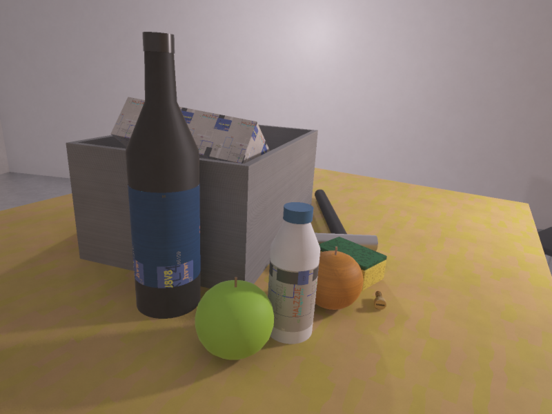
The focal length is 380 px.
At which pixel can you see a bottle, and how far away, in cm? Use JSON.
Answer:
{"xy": [294, 274], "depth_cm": 37.8}

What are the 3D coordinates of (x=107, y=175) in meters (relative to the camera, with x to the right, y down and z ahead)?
(-0.221, -0.041, 0.498)

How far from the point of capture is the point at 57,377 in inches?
13.55

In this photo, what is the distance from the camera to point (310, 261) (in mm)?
379

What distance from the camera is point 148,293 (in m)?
0.42

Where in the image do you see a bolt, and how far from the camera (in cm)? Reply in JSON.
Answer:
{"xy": [379, 301], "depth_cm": 47.0}

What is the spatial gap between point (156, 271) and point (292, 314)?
0.15m

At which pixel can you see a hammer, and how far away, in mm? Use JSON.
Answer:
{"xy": [337, 225], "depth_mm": 671}

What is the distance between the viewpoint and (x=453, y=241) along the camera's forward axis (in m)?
0.70

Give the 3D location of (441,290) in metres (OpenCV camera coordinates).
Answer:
(0.230, 0.116, 0.530)

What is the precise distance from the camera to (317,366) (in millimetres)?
375

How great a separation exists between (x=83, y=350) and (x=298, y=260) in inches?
9.11

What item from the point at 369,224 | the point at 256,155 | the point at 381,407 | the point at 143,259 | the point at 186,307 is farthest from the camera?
the point at 369,224

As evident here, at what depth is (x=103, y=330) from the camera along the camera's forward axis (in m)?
0.41

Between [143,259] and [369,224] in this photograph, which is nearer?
[143,259]

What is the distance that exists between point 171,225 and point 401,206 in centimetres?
62.9

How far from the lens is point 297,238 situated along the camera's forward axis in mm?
374

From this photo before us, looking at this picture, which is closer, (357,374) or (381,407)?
(381,407)

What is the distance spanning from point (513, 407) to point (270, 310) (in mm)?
233

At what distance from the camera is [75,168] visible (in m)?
0.51
